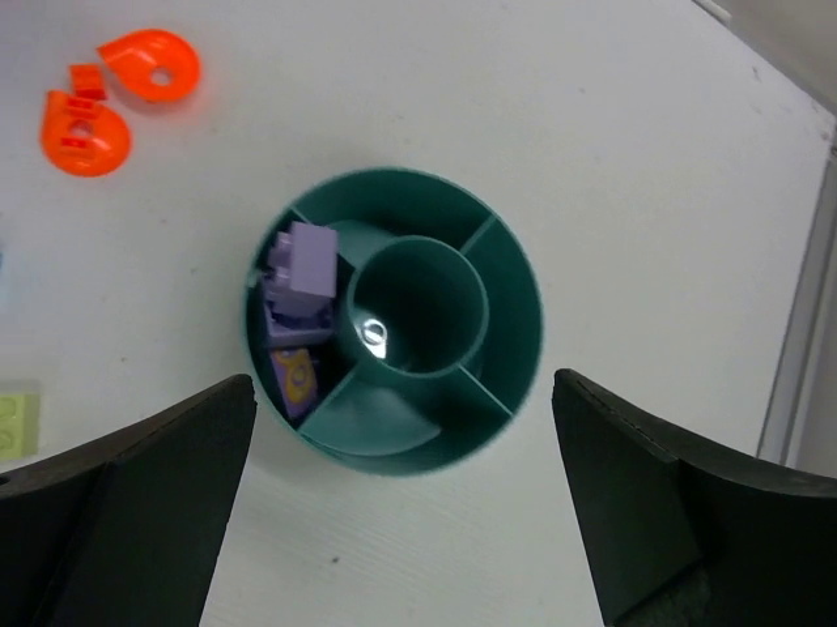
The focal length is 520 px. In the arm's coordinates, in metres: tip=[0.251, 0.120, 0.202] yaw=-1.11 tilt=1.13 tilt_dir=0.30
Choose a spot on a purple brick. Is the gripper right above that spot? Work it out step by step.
Purple brick: pixel (301, 280)
Spot straight below the gripper: (327, 413)
Error right in the image ≈ -0.025 m
Error up in the image ≈ 0.049 m
Image right, in the arm's axes = (cos(yaw), sin(yaw)) = (cos(-1.11), sin(-1.11)) = (0.445, -0.896)
Image up, in the arm's axes = (-sin(yaw), cos(yaw)) = (0.896, 0.445)
Move = error right × image right + error up × image up = -0.025 × (0.445, -0.896) + 0.049 × (0.896, 0.445) = (0.033, 0.044) m
Target = tip + move = (0.251, 0.120) + (0.033, 0.044) = (0.284, 0.164) m
Distance to move = √(0.033² + 0.044²) = 0.055 m
Lined up (within 0.02 m)? 0.055 ≥ 0.02, so no
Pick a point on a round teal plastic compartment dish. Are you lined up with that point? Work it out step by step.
Round teal plastic compartment dish: pixel (425, 408)
Spot straight below the gripper: (327, 413)
Error right in the image ≈ 0.057 m
Error up in the image ≈ 0.003 m
Image right, in the arm's axes = (cos(yaw), sin(yaw)) = (cos(-1.11), sin(-1.11)) = (0.445, -0.896)
Image up, in the arm's axes = (-sin(yaw), cos(yaw)) = (0.896, 0.445)
Move = error right × image right + error up × image up = 0.057 × (0.445, -0.896) + 0.003 × (0.896, 0.445) = (0.028, -0.050) m
Target = tip + move = (0.251, 0.120) + (0.028, -0.050) = (0.279, 0.070) m
Distance to move = √(0.028² + (-0.050)²) = 0.057 m
Lined up (within 0.02 m)? 0.057 ≥ 0.02, so no
